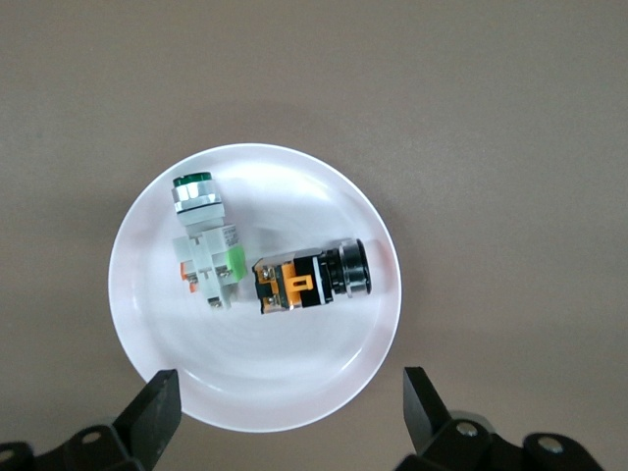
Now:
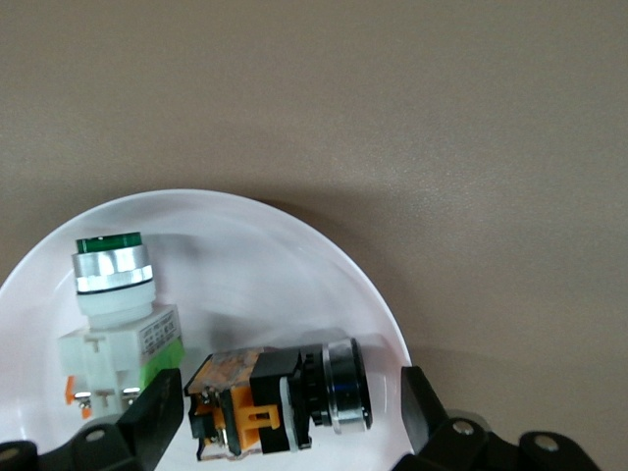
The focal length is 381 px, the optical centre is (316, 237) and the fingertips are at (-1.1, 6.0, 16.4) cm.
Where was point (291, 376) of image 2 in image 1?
[319, 257]
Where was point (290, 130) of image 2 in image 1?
[312, 106]
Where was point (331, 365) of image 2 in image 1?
[344, 253]
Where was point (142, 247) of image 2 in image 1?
[213, 181]
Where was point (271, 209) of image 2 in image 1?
[301, 154]
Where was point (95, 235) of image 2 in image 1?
[185, 175]
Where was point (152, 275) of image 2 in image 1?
[221, 200]
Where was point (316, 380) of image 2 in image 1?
[335, 261]
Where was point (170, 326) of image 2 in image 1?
[235, 235]
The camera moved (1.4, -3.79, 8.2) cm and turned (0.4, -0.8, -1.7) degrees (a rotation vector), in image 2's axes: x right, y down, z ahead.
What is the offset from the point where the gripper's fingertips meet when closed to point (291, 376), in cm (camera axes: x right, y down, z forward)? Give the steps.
Match in image 1: (319, 257)
Lens distortion: small
Without the rotation = (319, 257) rotated by (-0.4, 0.8, 1.7) degrees = (324, 260)
Disparity in y = 260 − 376 = -116 px
Pixels from centre = 260 − 237 = 23 px
Depth = (focal length × move down − pixels from centre × move ahead) ÷ disparity = (381 × (-3.79) − 23 × 8.2) ÷ (-116) = (-1443.99 − 188.6) ÷ (-116) = -1632.59 ÷ (-116) = 14.1 cm
Right of the camera = (x − centre x) × depth ÷ focal length = (291 − 316) × 14.1 ÷ 381 = -0.9 cm
Down from the camera = (y − centre y) × depth ÷ focal length = (376 − 237) × 14.1 ÷ 381 = 5.1 cm
From the fingertips = (right, down, depth) − fingertips = (-0.9, 5.1, 14.1) − (-1.1, 6.0, 16.4) = (0.2, -0.9, -2.3) cm
Between the fingers? maybe
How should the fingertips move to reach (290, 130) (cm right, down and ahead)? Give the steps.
Match in image 1: (312, 106)
Lens distortion: small
Without the rotation = (312, 106) rotated by (-0.4, 0.8, 1.7) degrees = (321, 109)
Disparity in x = 321 − 290 = 31 px
Pixels from centre = 321 − 316 = 5 px
Depth = (focal length × move right − pixels from centre × move ahead) ÷ disparity = (381 × 1.4 − 5 × 8.2) ÷ 31 = (533.4 − 41) ÷ 31 = 492.4 ÷ 31 = 15.9 cm
Right of the camera = (x − centre x) × depth ÷ focal length = (290 − 316) × 15.9 ÷ 381 = -1.1 cm
Down from the camera = (y − centre y) × depth ÷ focal length = (130 − 237) × 15.9 ÷ 381 = -4.5 cm
From the fingertips = (right, down, depth) − fingertips = (-1.1, -4.5, 15.9) − (-1.1, 6.0, 16.4) = (0.0, -10.5, -0.5) cm
Between the fingers? no
